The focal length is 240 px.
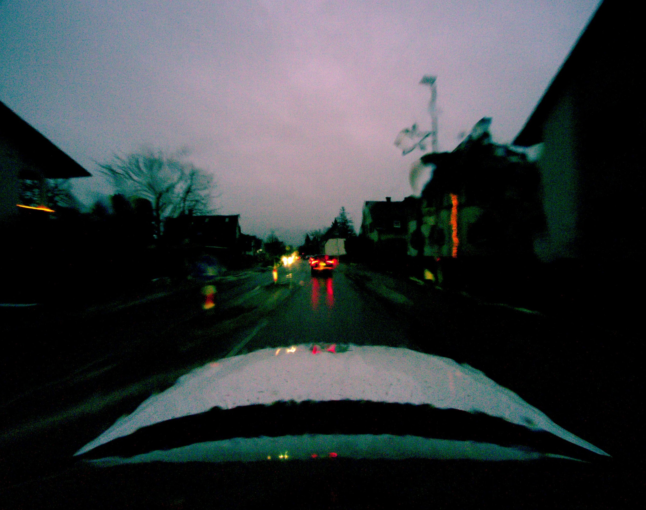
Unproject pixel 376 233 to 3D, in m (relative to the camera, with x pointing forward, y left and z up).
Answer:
(37.34, -7.58, 3.09)

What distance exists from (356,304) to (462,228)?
13134mm

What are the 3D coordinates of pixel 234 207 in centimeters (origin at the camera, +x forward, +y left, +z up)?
(571, 219, 108)

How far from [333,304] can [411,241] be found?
19.3 m

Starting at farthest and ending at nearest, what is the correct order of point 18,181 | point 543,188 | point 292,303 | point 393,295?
point 18,181, point 543,188, point 393,295, point 292,303

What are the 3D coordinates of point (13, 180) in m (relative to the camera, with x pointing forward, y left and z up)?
(12.37, 16.05, 3.67)

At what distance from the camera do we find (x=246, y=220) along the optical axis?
18.7ft

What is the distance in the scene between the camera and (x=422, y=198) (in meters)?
21.8

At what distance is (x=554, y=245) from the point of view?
976 cm

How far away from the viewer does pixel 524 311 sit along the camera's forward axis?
5.27 m

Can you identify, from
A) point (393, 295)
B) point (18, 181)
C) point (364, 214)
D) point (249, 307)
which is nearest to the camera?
point (249, 307)

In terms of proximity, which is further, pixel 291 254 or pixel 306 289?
pixel 291 254

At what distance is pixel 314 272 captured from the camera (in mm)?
18899

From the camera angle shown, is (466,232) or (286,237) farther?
(466,232)

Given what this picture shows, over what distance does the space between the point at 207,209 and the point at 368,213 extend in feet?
87.3

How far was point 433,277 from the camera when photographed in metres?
10.3

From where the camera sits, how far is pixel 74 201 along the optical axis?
24816mm

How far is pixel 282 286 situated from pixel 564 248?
38.5 feet

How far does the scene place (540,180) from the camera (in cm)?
1021

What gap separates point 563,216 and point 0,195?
25329mm

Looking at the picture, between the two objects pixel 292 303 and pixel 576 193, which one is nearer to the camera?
pixel 292 303

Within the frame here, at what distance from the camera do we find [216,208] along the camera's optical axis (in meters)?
21.8

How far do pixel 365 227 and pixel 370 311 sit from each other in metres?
37.7
